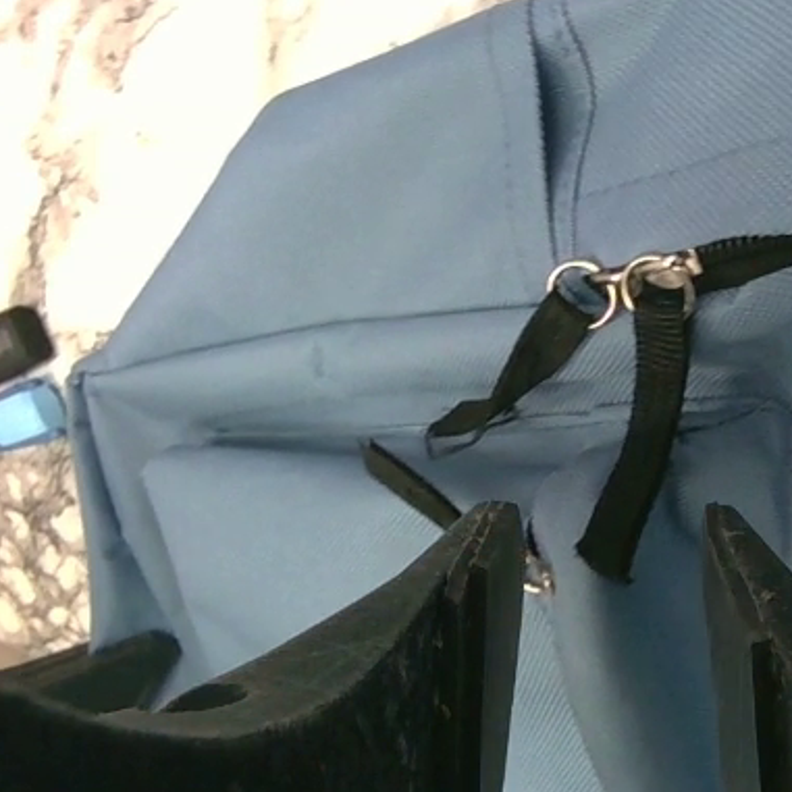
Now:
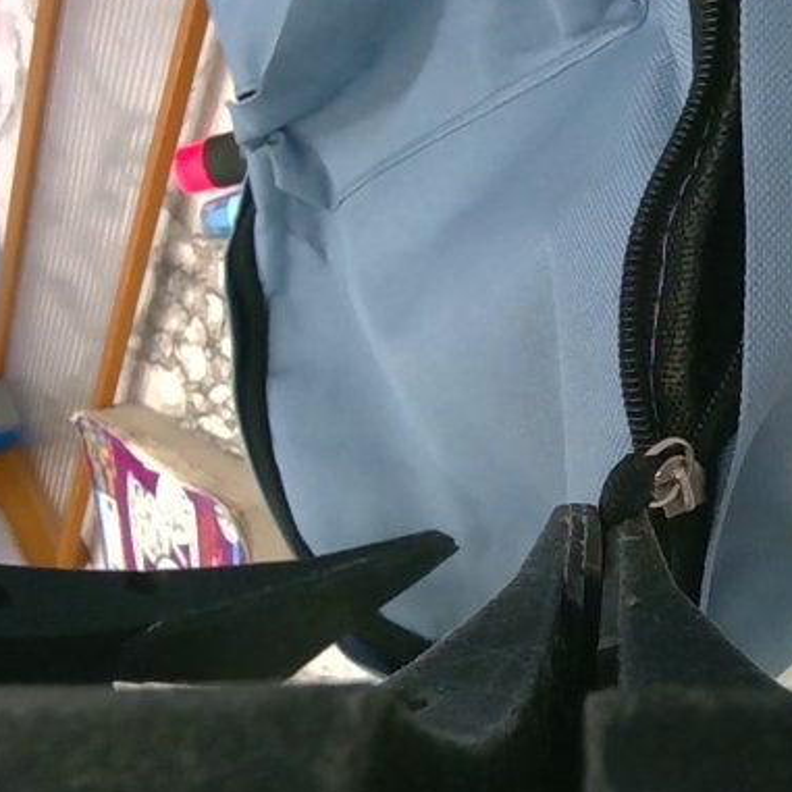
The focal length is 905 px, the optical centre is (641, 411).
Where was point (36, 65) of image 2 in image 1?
out of view
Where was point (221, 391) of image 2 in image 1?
[58, 614]
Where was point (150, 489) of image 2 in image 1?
hidden
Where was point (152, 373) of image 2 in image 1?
out of view
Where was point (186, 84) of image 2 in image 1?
out of view
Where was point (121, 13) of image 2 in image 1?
out of view
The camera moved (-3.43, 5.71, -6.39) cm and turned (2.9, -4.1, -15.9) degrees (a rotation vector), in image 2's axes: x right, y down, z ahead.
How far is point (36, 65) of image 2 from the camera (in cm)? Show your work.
Same point in image 1: out of view, so can't triangulate
Depth ≈ 59.3 cm
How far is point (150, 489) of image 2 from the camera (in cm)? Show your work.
Same point in image 1: hidden, so can't triangulate
Depth ≈ 54.6 cm
